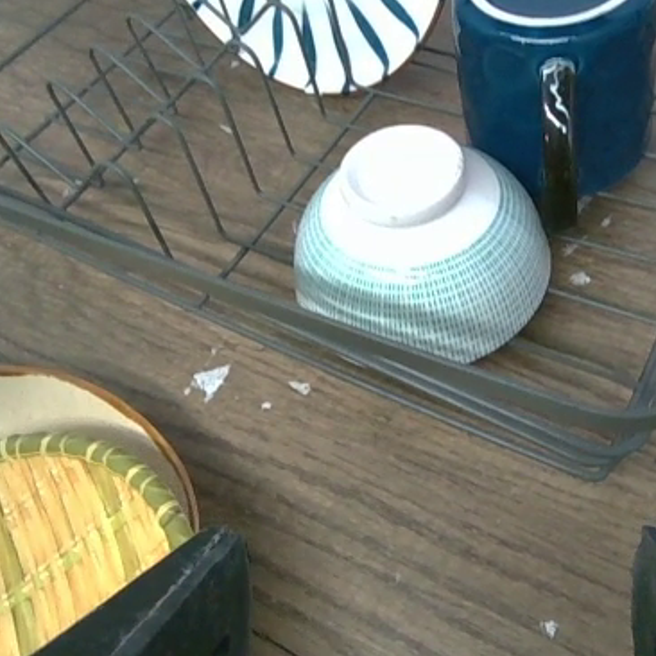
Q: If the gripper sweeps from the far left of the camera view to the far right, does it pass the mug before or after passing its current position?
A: After
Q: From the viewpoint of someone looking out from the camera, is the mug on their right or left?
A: Right
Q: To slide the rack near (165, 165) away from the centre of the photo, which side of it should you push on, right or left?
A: Right
